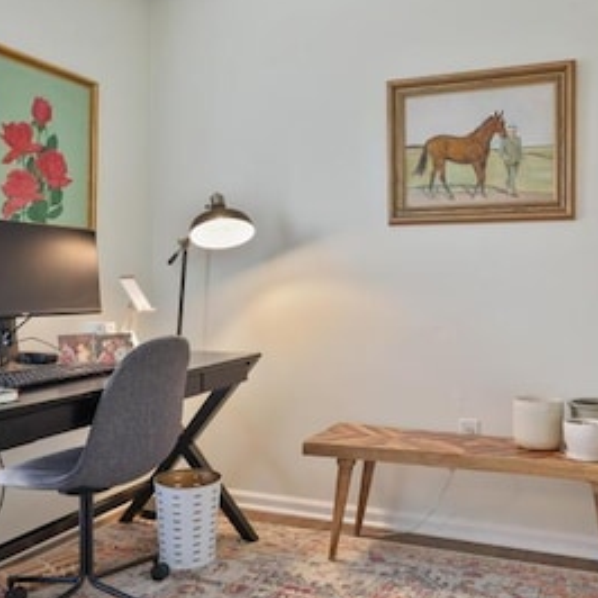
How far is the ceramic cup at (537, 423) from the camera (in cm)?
247.5
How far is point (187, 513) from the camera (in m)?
2.51
